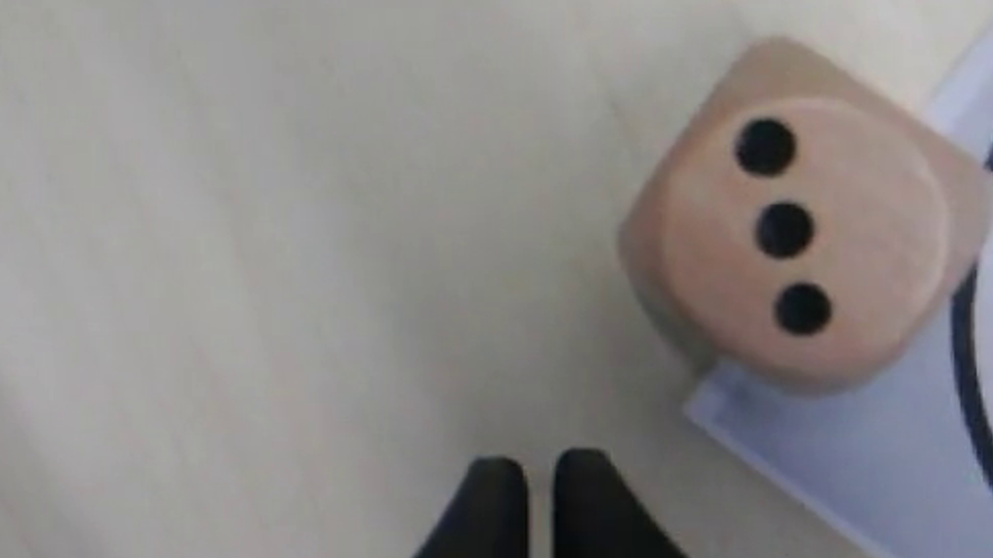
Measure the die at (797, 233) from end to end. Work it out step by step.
Physical size ≈ 2.9 cm
Edge pixels: (671, 147), (924, 320)
Apparent size = √((924 - 671)² + (320 - 147)²) = 306 px
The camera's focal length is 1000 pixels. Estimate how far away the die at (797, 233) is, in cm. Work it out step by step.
Distance from the camera = focal length × physical size / apparent size = 1000 × 2.9 / 306 = 9.5 cm
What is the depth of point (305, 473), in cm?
14.7
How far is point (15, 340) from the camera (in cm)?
15.3
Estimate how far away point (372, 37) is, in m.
0.13
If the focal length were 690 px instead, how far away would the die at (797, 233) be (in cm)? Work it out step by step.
Distance from the camera = focal length × physical size / apparent size = 690 × 2.9 / 306 = 6.5 cm
